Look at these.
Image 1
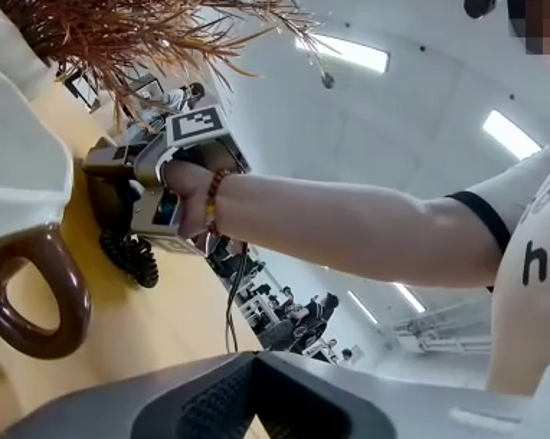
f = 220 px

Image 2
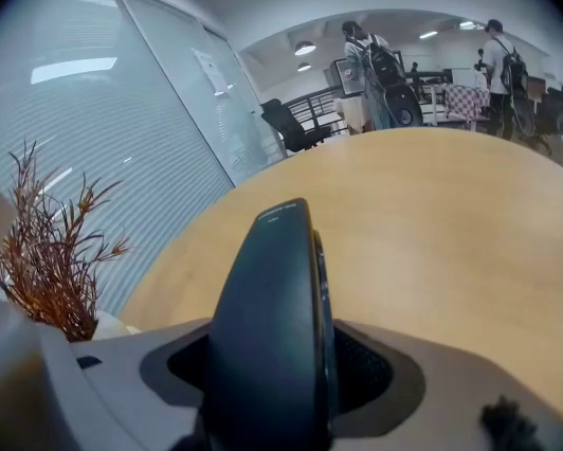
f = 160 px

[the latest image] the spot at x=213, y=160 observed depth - 3.0 ft
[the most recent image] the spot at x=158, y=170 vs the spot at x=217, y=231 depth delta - 0.8 ft
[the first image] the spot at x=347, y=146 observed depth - 13.6 ft
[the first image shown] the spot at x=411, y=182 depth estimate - 11.1 ft
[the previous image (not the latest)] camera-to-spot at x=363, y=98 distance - 10.4 ft
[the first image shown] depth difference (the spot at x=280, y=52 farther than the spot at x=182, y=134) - 11.0 ft
